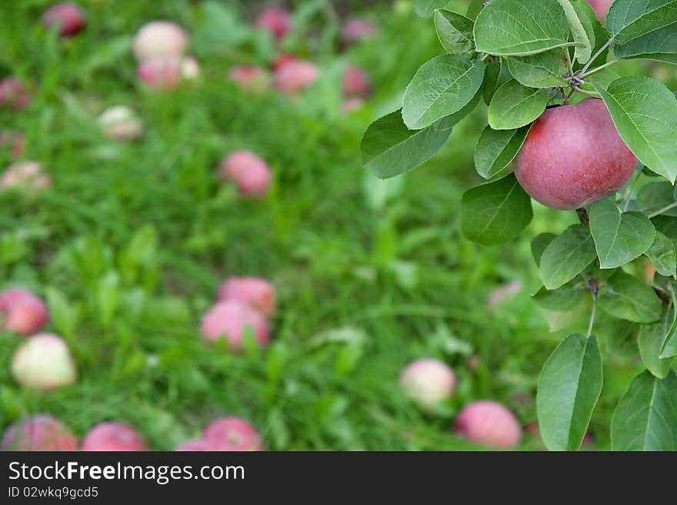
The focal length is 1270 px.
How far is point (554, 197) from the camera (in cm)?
77.2
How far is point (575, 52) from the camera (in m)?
0.746
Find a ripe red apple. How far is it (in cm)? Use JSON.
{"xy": [573, 157], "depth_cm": 75.0}
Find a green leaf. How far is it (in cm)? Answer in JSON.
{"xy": [568, 393], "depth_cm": 81.2}
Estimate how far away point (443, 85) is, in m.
0.734
